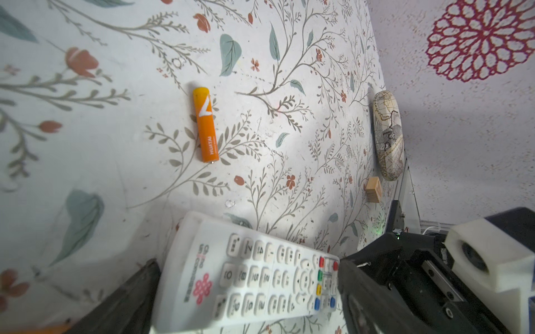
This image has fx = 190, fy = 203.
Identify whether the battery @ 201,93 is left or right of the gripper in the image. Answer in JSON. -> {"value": "left"}
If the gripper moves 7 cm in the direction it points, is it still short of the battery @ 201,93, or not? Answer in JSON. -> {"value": false}
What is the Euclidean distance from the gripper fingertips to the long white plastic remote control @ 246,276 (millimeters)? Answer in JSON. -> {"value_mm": 21}
